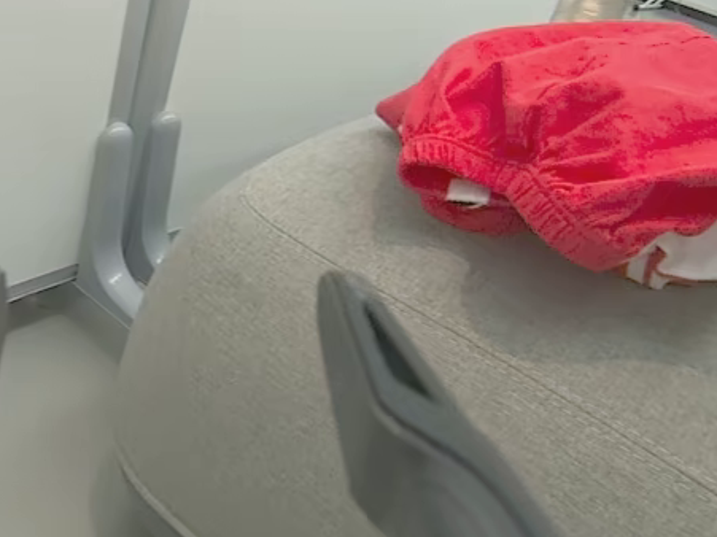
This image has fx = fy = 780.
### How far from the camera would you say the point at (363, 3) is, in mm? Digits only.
972

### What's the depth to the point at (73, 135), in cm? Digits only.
67.0

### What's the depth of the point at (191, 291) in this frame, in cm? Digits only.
46.8

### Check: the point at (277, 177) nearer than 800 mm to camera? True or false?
True.

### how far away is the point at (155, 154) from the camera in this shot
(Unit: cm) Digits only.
76.9

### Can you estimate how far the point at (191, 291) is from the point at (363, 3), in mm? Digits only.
616

